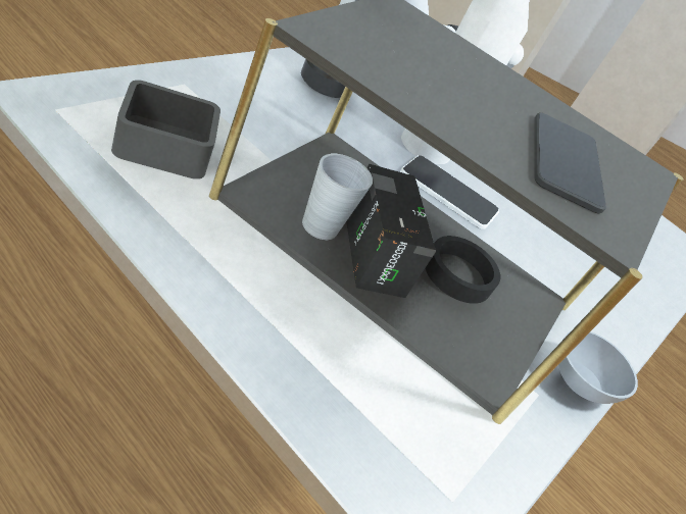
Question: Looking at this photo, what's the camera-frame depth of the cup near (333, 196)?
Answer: 75.0 cm

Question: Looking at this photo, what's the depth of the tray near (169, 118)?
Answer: 85.8 cm

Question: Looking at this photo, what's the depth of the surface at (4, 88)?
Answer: 79.9 cm

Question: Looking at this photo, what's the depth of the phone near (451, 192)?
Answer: 100.3 cm

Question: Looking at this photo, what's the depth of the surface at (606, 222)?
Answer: 62.0 cm

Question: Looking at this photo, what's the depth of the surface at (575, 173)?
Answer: 65.0 cm

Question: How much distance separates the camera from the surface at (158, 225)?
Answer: 73.2 cm

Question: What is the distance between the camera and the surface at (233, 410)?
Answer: 136.4 cm

